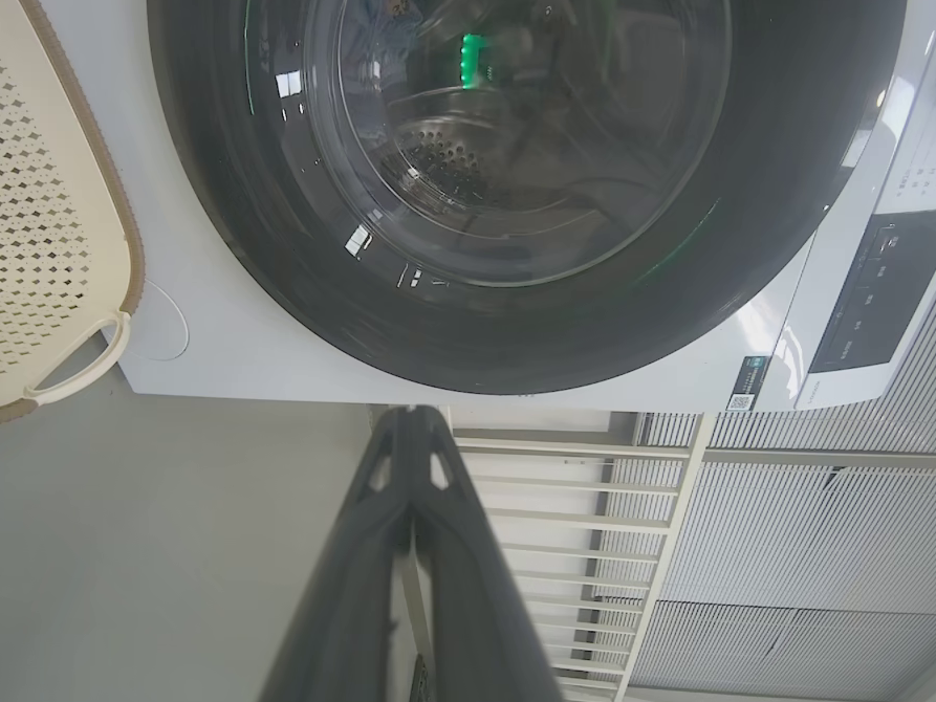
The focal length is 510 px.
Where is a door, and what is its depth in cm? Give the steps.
Location: (761, 195)
Endpoints: (189, 179), (844, 179)
Size in pixels = 844 - 189 = 655 px
Physical size: about 44.3 cm
Depth = focal length * physical size / size in pixels = 510 * 44.3 / 655 = 34.5 cm
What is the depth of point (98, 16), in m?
0.35
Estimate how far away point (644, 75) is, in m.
0.36
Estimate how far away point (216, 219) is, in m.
0.39
